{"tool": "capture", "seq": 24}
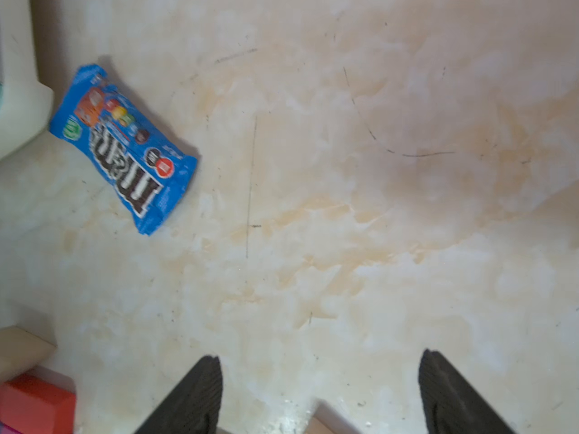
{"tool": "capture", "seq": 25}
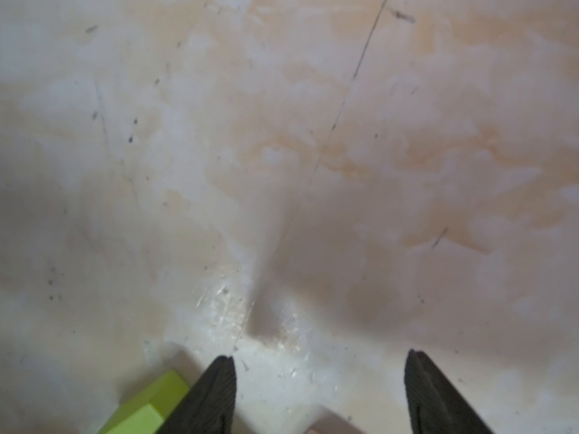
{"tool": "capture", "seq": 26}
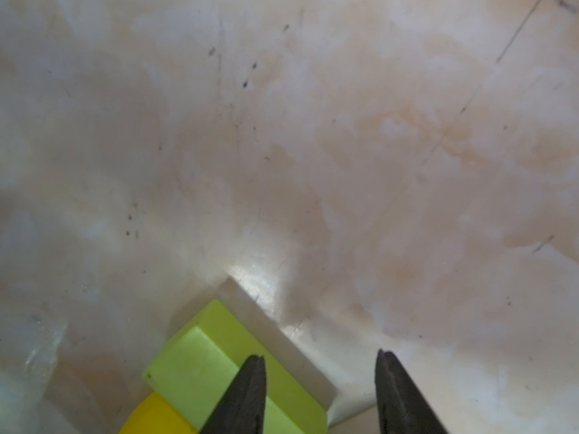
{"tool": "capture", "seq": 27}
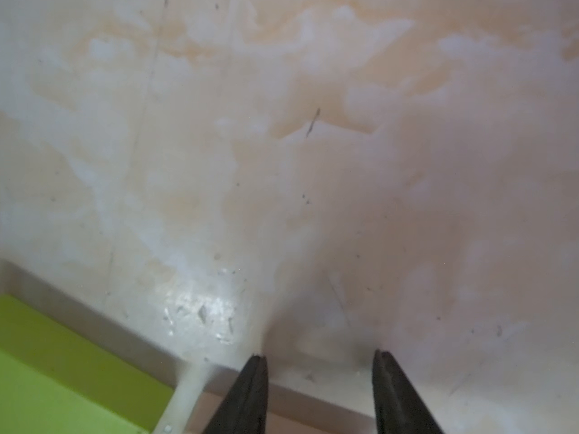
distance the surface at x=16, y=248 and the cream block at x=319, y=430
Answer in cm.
11.1 cm
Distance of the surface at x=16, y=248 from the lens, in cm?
10.1 cm
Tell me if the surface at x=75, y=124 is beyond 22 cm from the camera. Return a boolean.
false
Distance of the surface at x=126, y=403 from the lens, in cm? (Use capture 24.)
24.8 cm
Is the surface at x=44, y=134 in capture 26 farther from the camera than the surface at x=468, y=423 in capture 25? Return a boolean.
true
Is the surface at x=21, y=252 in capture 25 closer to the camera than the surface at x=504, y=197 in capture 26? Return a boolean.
false
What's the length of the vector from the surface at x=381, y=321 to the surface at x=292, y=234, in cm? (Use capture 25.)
4.2 cm
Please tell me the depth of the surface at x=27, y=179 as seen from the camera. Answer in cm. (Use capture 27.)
9.5 cm
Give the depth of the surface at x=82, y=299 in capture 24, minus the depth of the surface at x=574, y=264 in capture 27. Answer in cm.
18.3 cm
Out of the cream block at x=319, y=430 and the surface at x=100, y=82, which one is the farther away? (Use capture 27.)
the cream block at x=319, y=430
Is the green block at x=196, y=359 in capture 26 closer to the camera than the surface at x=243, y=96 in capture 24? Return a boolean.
true
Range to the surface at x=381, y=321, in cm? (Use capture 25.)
10.7 cm
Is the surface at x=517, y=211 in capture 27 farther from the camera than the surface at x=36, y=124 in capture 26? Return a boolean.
false
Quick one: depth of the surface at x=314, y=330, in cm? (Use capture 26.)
11.3 cm
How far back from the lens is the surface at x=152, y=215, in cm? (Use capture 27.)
9.5 cm
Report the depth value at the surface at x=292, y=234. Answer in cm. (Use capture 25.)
10.3 cm
